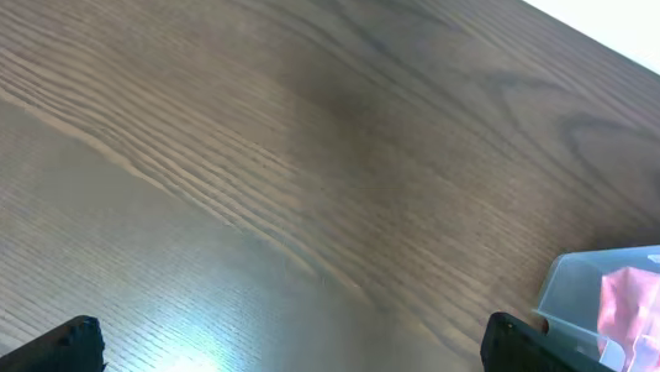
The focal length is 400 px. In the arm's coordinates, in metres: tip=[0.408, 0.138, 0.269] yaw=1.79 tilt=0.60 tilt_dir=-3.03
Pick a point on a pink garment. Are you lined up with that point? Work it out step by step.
Pink garment: pixel (633, 318)
Where the gripper would land, going straight down: (259, 272)
Error right in the image ≈ 0.295 m
Error up in the image ≈ -0.032 m
Image right, in the arm's axes = (cos(yaw), sin(yaw)) = (cos(1.79), sin(1.79)) = (-0.217, 0.976)
Image up, in the arm's axes = (-sin(yaw), cos(yaw)) = (-0.976, -0.217)
Move = error right × image right + error up × image up = 0.295 × (-0.217, 0.976) + (-0.032) × (-0.976, -0.217) = (-0.033, 0.295) m
New position = tip + move = (0.408, 0.138) + (-0.033, 0.295) = (0.375, 0.433) m
Distance to move = √((-0.033)² + 0.295²) = 0.297 m
Lined up (within 0.02 m)? 0.297 ≥ 0.02, so no
